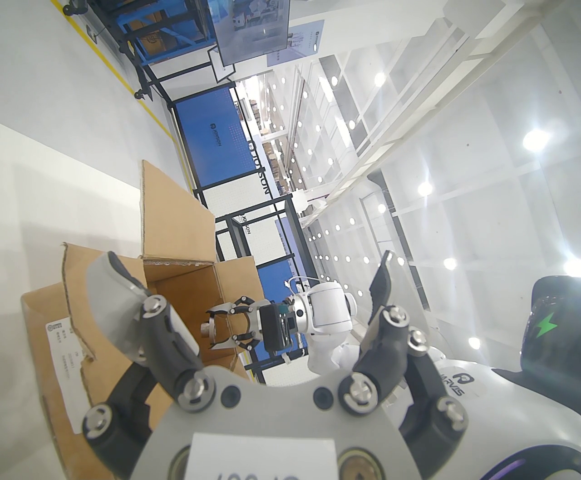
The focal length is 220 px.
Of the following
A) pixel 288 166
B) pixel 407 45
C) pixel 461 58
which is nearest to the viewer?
pixel 461 58

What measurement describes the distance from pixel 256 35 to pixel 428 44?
2968 mm

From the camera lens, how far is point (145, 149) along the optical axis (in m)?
2.277

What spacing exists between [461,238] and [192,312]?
521.1cm

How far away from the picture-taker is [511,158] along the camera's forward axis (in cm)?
312.5

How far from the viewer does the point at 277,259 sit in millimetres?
3296

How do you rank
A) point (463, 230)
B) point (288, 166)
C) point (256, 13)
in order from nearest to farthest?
point (256, 13), point (463, 230), point (288, 166)

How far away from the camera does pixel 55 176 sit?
329mm

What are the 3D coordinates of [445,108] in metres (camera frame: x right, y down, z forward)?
(3.052, -2.451, 3.736)

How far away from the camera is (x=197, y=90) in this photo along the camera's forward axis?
348.5 cm

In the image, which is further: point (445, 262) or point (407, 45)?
point (445, 262)

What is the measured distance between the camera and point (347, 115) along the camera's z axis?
5.025 m

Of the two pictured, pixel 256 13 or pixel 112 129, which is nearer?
pixel 112 129

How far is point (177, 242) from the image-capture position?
327 mm

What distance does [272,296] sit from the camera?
10.780 ft

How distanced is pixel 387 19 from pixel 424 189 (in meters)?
3.043

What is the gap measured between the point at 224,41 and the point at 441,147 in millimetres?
4100

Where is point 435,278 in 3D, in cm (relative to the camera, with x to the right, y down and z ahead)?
(350.1, 77.0, 470.6)

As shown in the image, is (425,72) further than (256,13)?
Yes

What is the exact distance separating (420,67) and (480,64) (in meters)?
0.913

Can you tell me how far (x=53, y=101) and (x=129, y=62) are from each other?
6.450 feet

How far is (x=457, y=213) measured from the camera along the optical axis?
159.23 inches

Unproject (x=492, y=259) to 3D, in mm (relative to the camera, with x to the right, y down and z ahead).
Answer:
(3893, 283, 3726)
